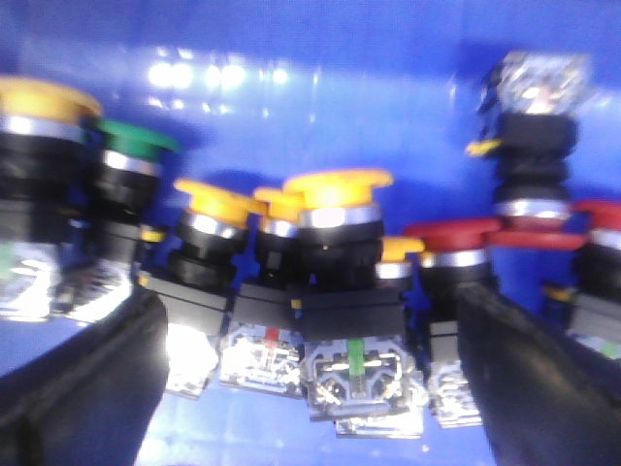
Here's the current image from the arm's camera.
**checking depth order, the large red mushroom-head button at 447,235 or the yellow button at 24,96 nearer the camera?**
The yellow button is closer to the camera.

**What is the longest measurement of the green button at 134,141? I need it in centimetres. Round it.**
3 centimetres end to end.

**Tell me the distance between the yellow button at 24,96 and the green button at 134,141. I need it in centimetres. Round it.**
Looks like 4 centimetres.

